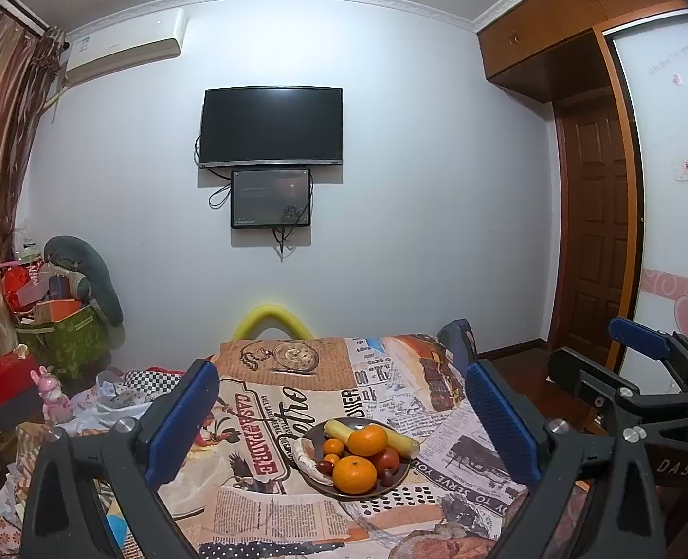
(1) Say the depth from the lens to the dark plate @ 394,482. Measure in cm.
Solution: 39.4
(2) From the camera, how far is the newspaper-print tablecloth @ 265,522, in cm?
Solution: 30.6
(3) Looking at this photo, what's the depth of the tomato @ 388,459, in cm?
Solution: 41.2
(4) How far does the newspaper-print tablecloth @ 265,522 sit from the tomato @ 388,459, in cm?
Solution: 21.6
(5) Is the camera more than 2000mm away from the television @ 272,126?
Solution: no
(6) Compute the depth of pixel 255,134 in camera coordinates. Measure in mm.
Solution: 1304
